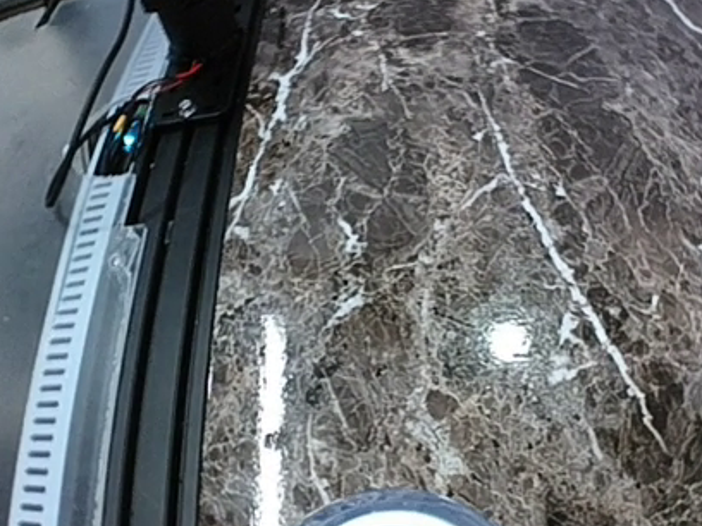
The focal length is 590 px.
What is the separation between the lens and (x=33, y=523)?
28.7 cm

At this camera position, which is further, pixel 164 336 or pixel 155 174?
pixel 155 174

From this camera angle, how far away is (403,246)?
353 mm

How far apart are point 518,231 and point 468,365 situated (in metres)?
0.093

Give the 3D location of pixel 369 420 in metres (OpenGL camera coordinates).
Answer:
(0.009, -0.081, -0.297)

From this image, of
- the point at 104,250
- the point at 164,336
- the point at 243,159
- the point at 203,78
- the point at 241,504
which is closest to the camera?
the point at 241,504

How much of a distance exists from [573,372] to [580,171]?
0.143 meters

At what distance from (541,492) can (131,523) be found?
0.214 meters

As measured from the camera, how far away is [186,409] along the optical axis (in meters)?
0.316

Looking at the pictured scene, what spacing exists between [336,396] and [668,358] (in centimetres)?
18.2

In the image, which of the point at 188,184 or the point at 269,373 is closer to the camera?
the point at 269,373

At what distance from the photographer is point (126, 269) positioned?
373 millimetres

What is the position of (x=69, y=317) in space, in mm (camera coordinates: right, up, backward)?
(-188, -35, -362)

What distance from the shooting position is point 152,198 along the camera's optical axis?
1.343 ft

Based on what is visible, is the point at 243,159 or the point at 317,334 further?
the point at 243,159

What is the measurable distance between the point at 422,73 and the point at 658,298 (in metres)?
0.247

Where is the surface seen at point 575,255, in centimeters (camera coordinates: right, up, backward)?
(13.2, 0.5, -33.0)

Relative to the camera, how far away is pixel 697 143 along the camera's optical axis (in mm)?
362

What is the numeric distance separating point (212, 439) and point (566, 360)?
0.641 ft

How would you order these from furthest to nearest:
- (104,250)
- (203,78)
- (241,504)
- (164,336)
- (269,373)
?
(203,78)
(104,250)
(164,336)
(269,373)
(241,504)

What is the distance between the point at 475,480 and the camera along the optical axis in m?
0.270

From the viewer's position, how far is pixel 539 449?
0.273 meters

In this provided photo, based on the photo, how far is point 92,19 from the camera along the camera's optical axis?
587 mm
